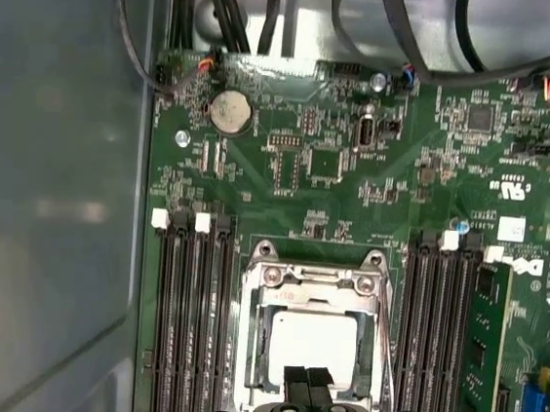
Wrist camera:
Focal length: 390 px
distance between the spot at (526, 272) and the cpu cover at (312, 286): 11 cm
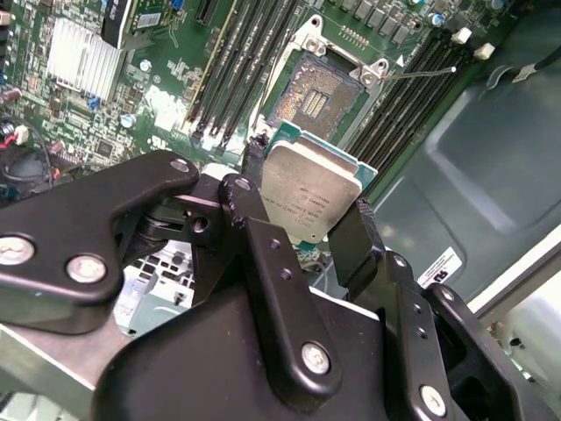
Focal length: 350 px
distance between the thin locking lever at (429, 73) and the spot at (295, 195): 16 cm
